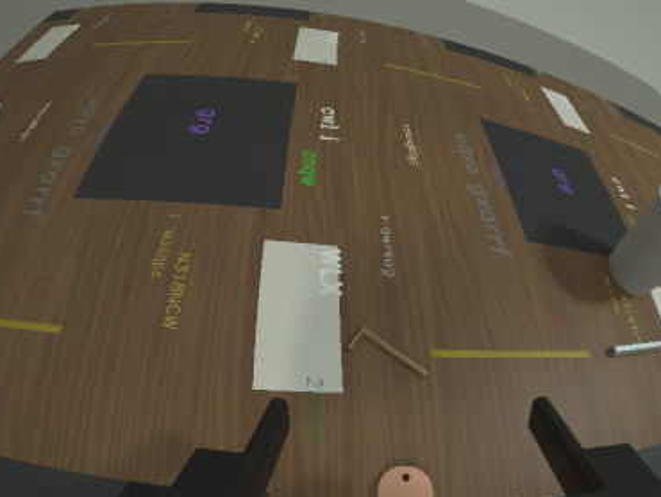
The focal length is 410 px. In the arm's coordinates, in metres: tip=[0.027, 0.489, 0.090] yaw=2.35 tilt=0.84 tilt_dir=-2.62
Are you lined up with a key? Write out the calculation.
Key: pixel (402, 488)
Going straight down, the gripper lands at: (379, 441)
Error right in the picture ≈ 0.010 m
Error up in the picture ≈ -0.023 m
Picture right, in the arm's axes = (cos(yaw), sin(yaw)) = (cos(2.35), sin(2.35)) = (-0.703, 0.711)
Picture up, in the arm's axes = (-sin(yaw), cos(yaw)) = (-0.711, -0.703)
Move = error right * picture right + error up * picture up = 0.010 * (-0.703, 0.711) + (-0.023) * (-0.711, -0.703) = (0.009, 0.023) m
Goal = tip + move = (0.027, 0.489) + (0.009, 0.023) = (0.036, 0.512) m
Length of the move = sqrt(0.009^2 + 0.023^2) = 0.025 m
Lined up (within 0.02 m)? 0.025 >= 0.02, so no
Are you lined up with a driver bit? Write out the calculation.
Driver bit: pixel (638, 347)
Going straight down, the gripper lands at: (379, 441)
Error right in the picture ≈ 0.196 m
Error up in the picture ≈ 0.068 m
Picture right, in the arm's axes = (cos(yaw), sin(yaw)) = (cos(2.35), sin(2.35)) = (-0.703, 0.711)
Picture up, in the arm's axes = (-sin(yaw), cos(yaw)) = (-0.711, -0.703)
Move = error right * picture right + error up * picture up = 0.196 * (-0.703, 0.711) + 0.068 * (-0.711, -0.703) = (-0.186, 0.092) m
Goal = tip + move = (0.027, 0.489) + (-0.186, 0.092) = (-0.159, 0.581) m
Length of the move = sqrt((-0.186)^2 + 0.092^2) = 0.208 m
Lined up (within 0.02 m)? 0.208 >= 0.02, so no
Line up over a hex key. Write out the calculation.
Hex key: pixel (384, 345)
Going straight down, the gripper lands at: (379, 441)
Error right in the picture ≈ 0.002 m
Error up in the picture ≈ 0.050 m
Picture right, in the arm's axes = (cos(yaw), sin(yaw)) = (cos(2.35), sin(2.35)) = (-0.703, 0.711)
Picture up, in the arm's axes = (-sin(yaw), cos(yaw)) = (-0.711, -0.703)
Move = error right * picture right + error up * picture up = 0.002 * (-0.703, 0.711) + 0.050 * (-0.711, -0.703) = (-0.037, -0.034) m
Goal = tip + move = (0.027, 0.489) + (-0.037, -0.034) = (-0.010, 0.455) m
Length of the move = sqrt((-0.037)^2 + (-0.034)^2) = 0.050 m
Lined up already (within 0.02 m)? 0.050 >= 0.02, so no
